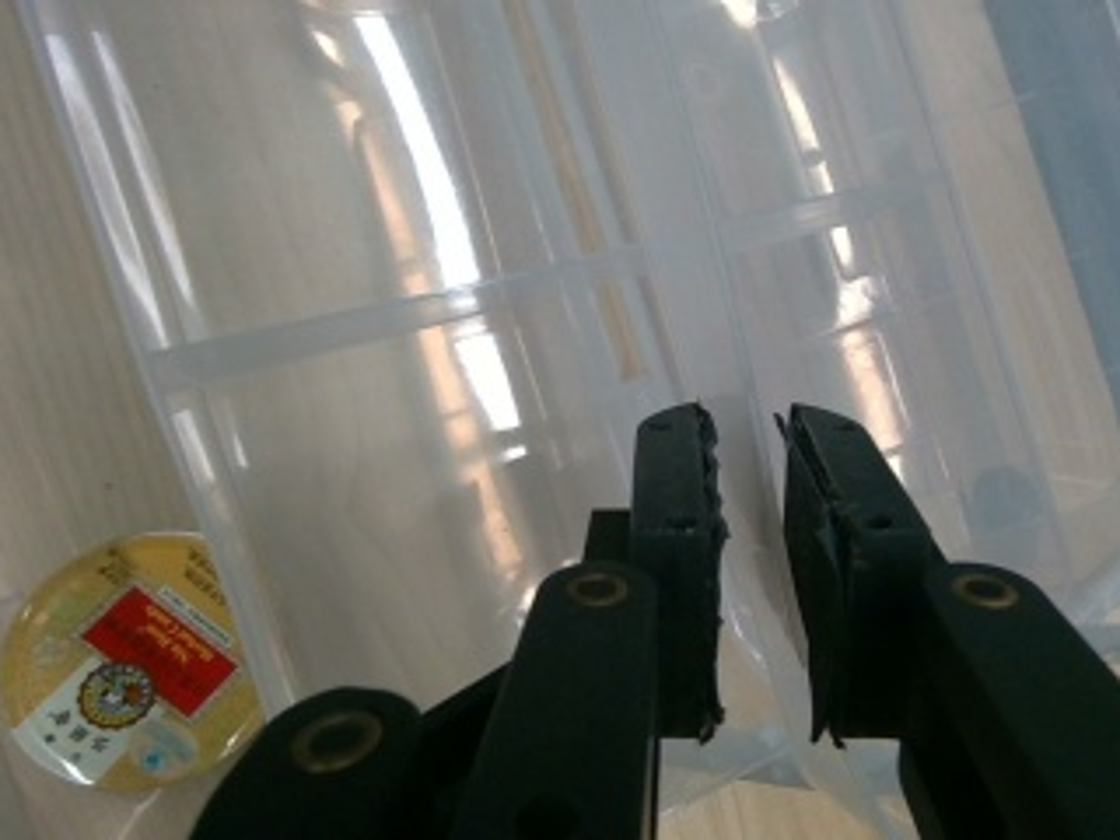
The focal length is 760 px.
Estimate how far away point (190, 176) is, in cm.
24.5
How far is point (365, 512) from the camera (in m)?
0.255
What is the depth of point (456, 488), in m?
0.266
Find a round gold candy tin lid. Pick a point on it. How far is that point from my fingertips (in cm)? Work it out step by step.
Where the fingertips would meet: pixel (737, 477), depth ≈ 11.2 cm
Round gold candy tin lid: pixel (124, 680), depth ≈ 20.7 cm
Ahead = object depth - fingertip depth = 20.7 - 11.2 = 9.5 cm
Right of the fingertips ≈ -16.0 cm
Down from the fingertips ≈ 6.3 cm
Total distance = √(ahead² + right² + down²) = √(9.5² + (-16.0)² + 6.3²) = 19.6 cm
